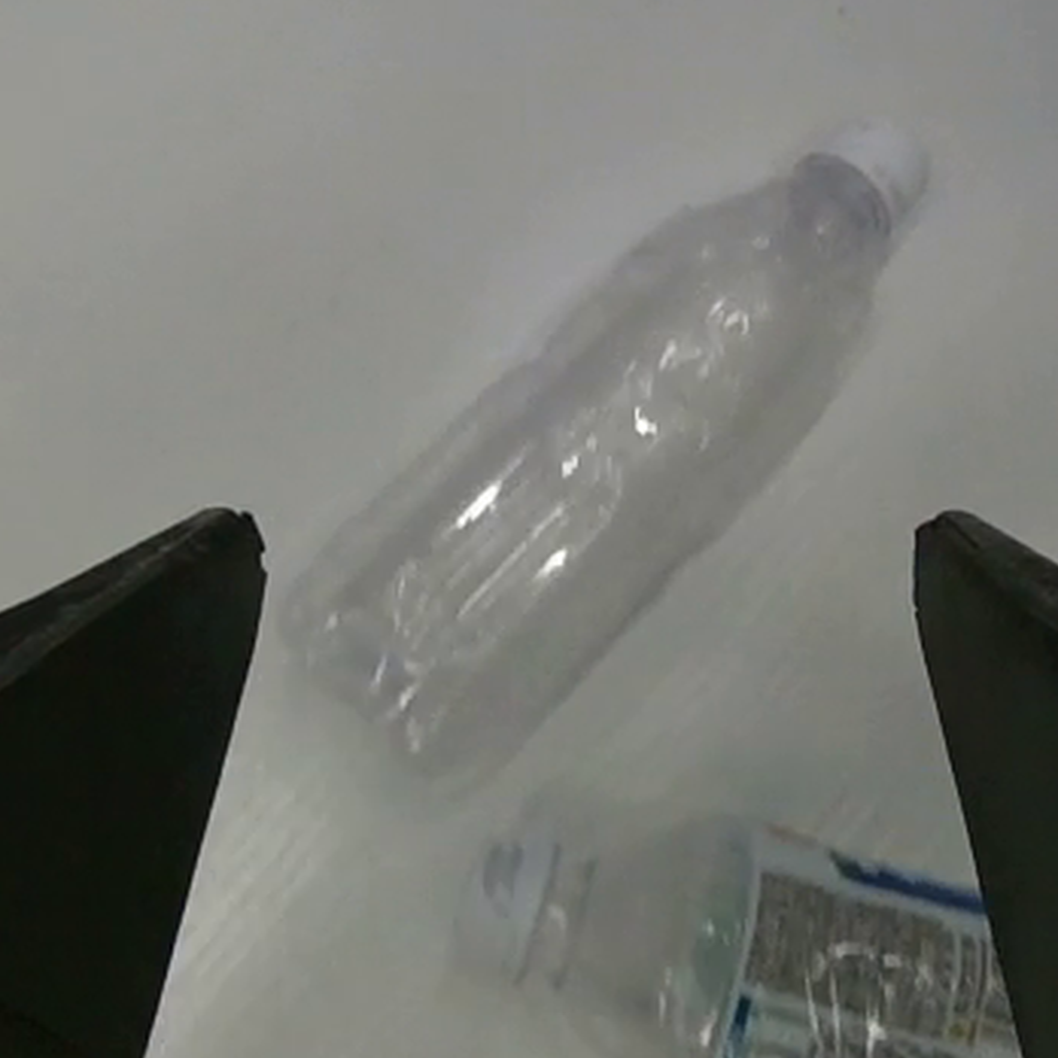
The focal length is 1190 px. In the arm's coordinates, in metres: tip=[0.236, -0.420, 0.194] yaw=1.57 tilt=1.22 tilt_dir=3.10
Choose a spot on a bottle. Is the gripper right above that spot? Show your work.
Bottle: pixel (478, 588)
Spot straight below the gripper: (542, 676)
Error right in the picture ≈ -0.018 m
Error up in the picture ≈ 0.022 m
Picture right, in the arm's axes = (cos(yaw), sin(yaw)) = (cos(1.57), sin(1.57)) = (0.001, 1.000)
Picture up, in the arm's axes = (-sin(yaw), cos(yaw)) = (-1.000, 0.001)
Move = error right × picture right + error up × picture up = -0.018 × (0.001, 1.000) + 0.022 × (-1.000, 0.001) = (-0.022, -0.018) m
Target = tip + move = (0.236, -0.420) + (-0.022, -0.018) = (0.214, -0.438) m
Distance to move = √((-0.022)² + (-0.018)²) = 0.028 m
Lined up (within 0.02 m)? 0.028 ≥ 0.02, so no
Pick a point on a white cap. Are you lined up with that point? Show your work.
White cap: pixel (506, 892)
Spot straight below the gripper: (542, 676)
Error right in the picture ≈ -0.009 m
Error up in the picture ≈ -0.051 m
Picture right, in the arm's axes = (cos(yaw), sin(yaw)) = (cos(1.57), sin(1.57)) = (0.001, 1.000)
Picture up, in the arm's axes = (-sin(yaw), cos(yaw)) = (-1.000, 0.001)
Move = error right × picture right + error up × picture up = -0.009 × (0.001, 1.000) + (-0.051) × (-1.000, 0.001) = (0.051, -0.009) m
Target = tip + move = (0.236, -0.420) + (0.051, -0.009) = (0.287, -0.429) m
Distance to move = √(0.051² + (-0.009)²) = 0.052 m
Lined up (within 0.02 m)? 0.052 ≥ 0.02, so no
